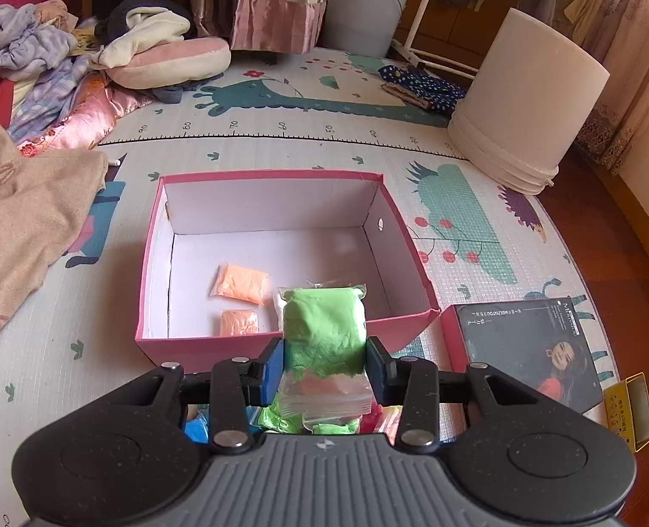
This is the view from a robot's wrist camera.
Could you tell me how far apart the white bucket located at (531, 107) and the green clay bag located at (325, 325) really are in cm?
roughly 68.3 centimeters
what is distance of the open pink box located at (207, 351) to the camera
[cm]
roughly 25.3 centimeters
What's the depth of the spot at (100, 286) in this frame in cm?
roughly 34.4 centimeters
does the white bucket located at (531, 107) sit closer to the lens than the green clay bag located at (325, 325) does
no
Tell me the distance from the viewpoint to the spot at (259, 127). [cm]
roughly 59.9 centimeters
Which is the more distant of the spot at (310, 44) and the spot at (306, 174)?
the spot at (310, 44)
